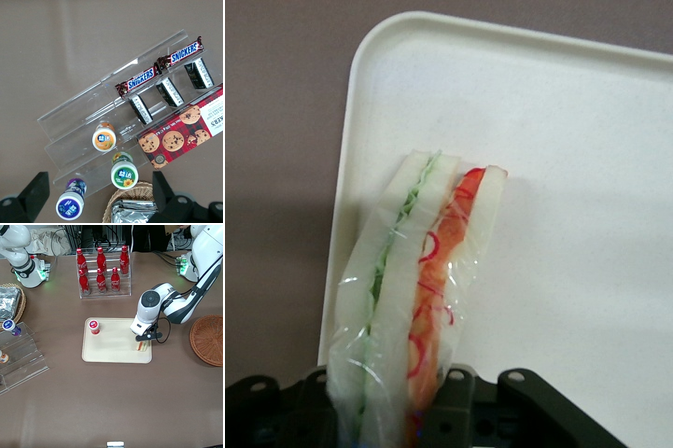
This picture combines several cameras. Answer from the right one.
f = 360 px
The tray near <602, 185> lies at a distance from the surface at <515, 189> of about 4.9 cm.
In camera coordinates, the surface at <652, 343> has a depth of 22.3 cm.
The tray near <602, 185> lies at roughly 20.6 cm from the camera.
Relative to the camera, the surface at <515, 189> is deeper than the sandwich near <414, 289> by 9.1 cm.
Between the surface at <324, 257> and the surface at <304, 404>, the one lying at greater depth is the surface at <324, 257>.
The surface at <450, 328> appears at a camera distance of 11.2 cm.
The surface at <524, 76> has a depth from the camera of 19.5 cm.
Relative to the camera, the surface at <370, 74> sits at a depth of 19.3 cm.
